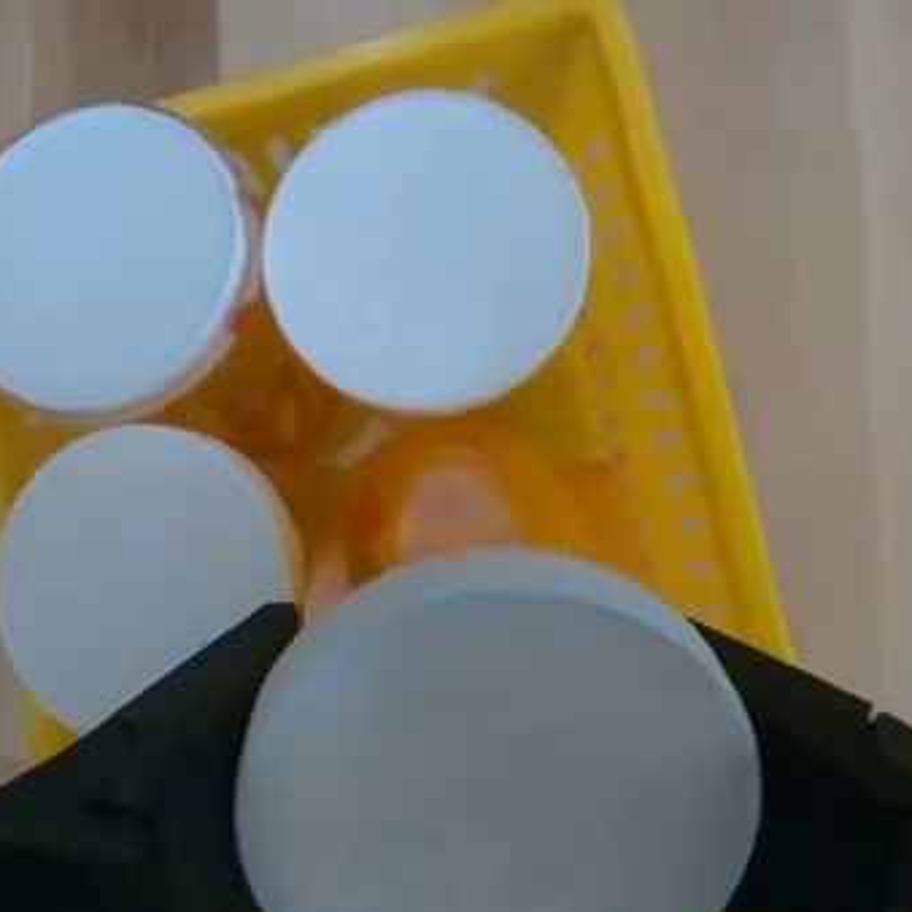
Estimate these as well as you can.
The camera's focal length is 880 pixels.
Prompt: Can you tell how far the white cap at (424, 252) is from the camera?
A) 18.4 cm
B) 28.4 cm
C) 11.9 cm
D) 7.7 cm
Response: C) 11.9 cm

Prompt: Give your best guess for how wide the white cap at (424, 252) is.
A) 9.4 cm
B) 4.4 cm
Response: B) 4.4 cm

